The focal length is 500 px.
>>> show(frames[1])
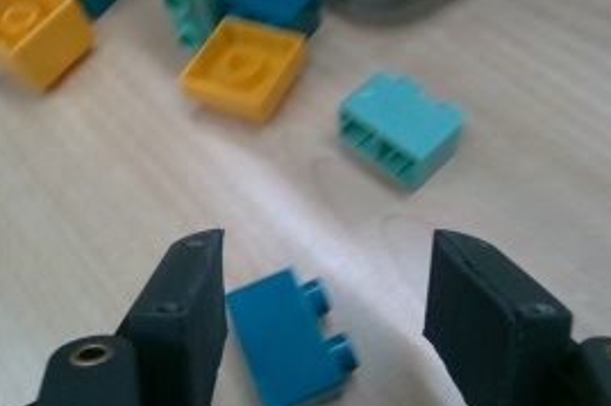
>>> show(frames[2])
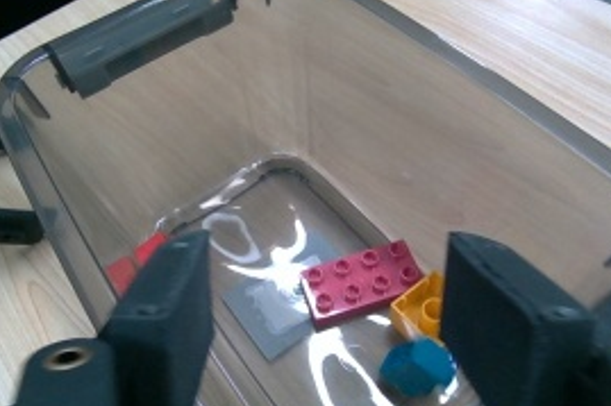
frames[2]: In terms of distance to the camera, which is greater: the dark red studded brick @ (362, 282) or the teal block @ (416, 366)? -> dark red studded brick
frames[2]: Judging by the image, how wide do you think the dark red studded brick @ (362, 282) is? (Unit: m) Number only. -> 0.032
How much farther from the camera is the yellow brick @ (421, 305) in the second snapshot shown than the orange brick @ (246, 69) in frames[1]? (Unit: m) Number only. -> 0.084
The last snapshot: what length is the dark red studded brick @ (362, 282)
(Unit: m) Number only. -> 0.062
